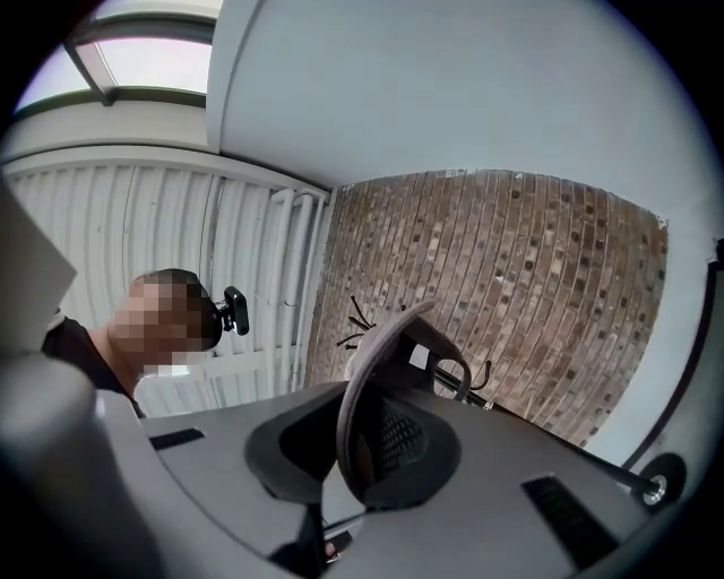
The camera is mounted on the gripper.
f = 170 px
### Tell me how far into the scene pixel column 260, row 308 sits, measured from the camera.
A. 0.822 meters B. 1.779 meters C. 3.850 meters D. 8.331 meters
B

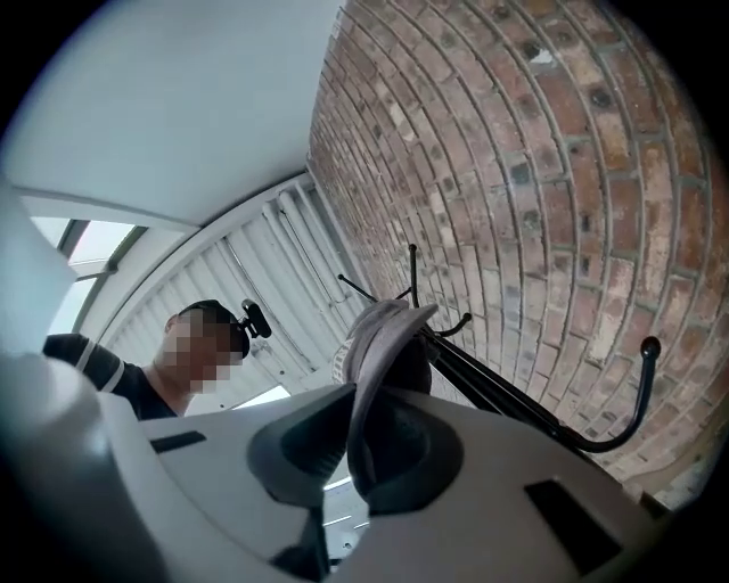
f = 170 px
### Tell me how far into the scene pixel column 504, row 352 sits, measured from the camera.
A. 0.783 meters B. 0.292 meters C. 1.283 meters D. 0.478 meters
D

